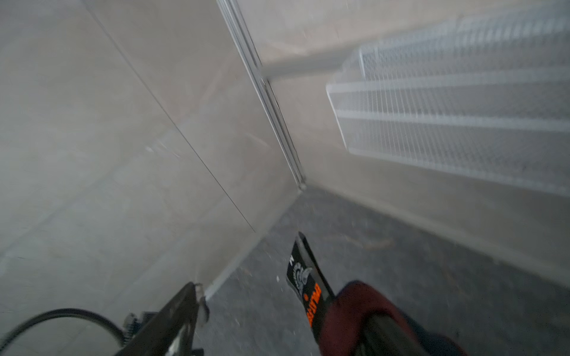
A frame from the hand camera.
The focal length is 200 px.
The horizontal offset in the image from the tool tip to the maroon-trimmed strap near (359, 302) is 3.4 cm right.
